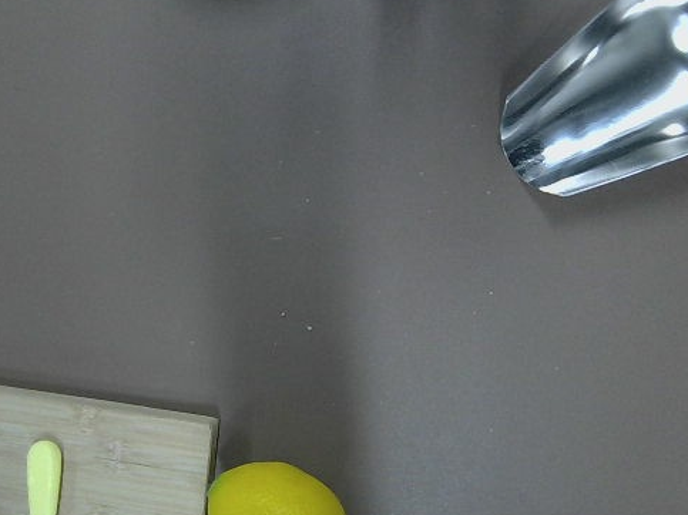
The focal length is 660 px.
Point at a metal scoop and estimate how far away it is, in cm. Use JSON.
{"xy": [671, 67], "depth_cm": 37.5}
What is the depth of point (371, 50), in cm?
42.2
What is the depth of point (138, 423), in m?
0.43
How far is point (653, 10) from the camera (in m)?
0.37
